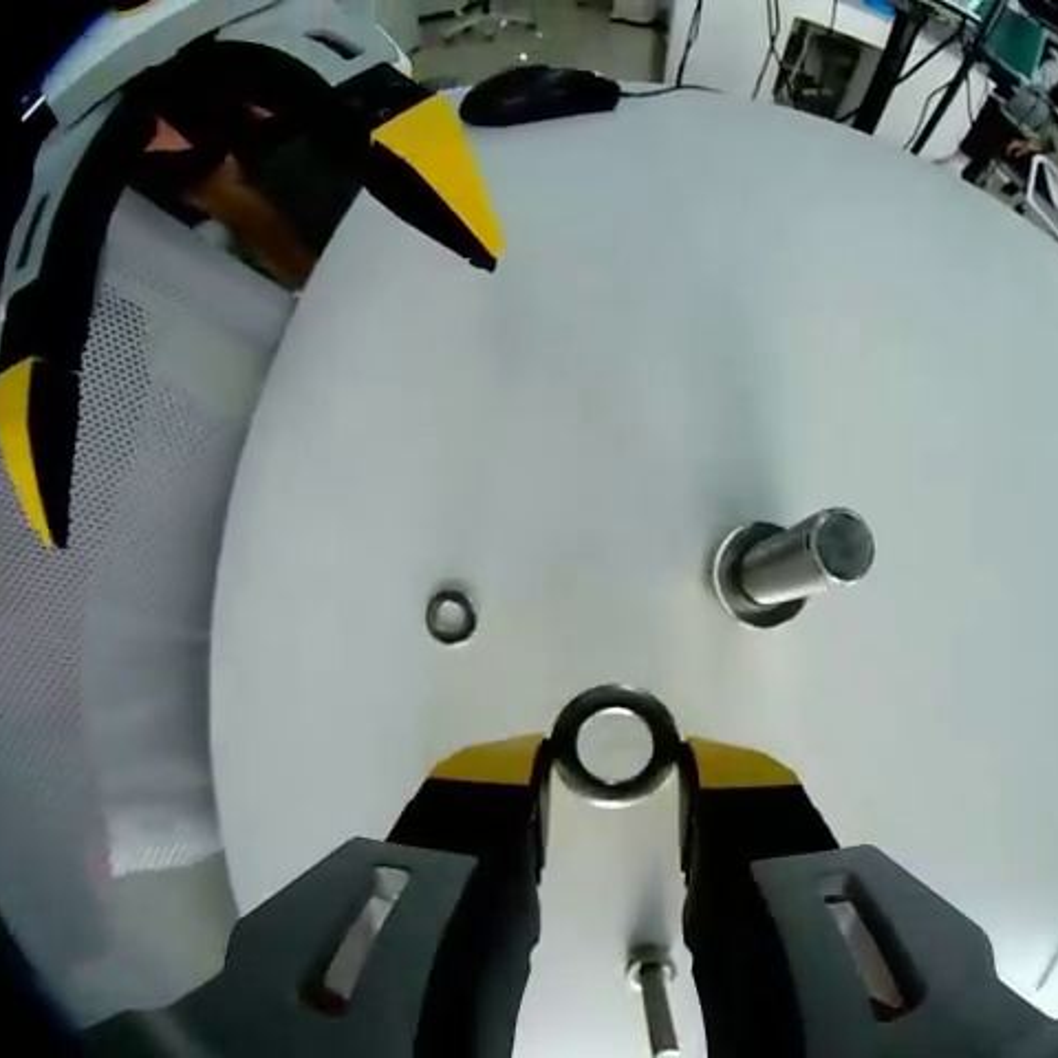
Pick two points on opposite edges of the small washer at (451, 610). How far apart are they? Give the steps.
Real size ~ 1.9 cm
Opposite edges: (451, 589), (451, 644)
Size in pixels = 644 - 589 = 55 px
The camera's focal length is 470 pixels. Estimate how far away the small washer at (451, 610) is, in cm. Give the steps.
Depth = focal length * real size / size in pixels = 470 * 1.9 / 55 = 16.2 cm
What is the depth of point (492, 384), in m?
0.168
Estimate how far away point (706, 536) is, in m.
0.156
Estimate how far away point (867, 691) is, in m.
0.144
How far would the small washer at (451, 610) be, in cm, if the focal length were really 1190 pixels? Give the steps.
Depth = focal length * real size / size in pixels = 1190 * 1.9 / 55 = 41.1 cm
